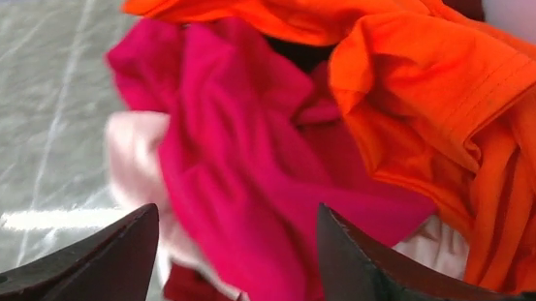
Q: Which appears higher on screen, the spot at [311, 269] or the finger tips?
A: The finger tips.
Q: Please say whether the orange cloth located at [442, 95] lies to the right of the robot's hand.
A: Yes.
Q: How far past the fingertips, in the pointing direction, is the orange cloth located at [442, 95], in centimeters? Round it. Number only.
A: 7
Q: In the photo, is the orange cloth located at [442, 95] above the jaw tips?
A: Yes.
